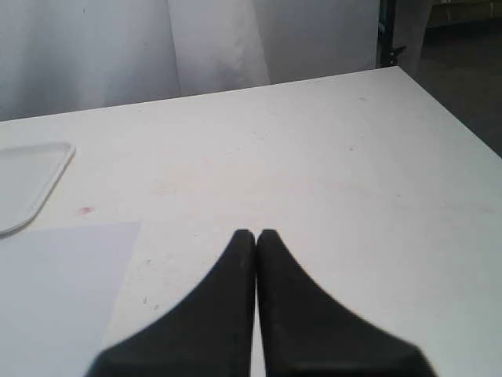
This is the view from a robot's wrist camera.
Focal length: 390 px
the paper near (55, 290) distance from viewpoint (cm): 34
the paper near (55, 290) offset left or right (cm): left by 17
